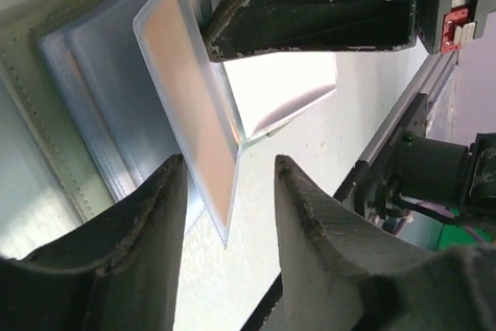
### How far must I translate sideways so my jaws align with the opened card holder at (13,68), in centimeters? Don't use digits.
six centimetres to the left

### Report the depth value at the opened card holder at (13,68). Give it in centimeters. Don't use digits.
twelve centimetres

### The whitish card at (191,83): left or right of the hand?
left

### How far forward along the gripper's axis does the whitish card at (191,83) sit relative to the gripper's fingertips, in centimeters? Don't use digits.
three centimetres

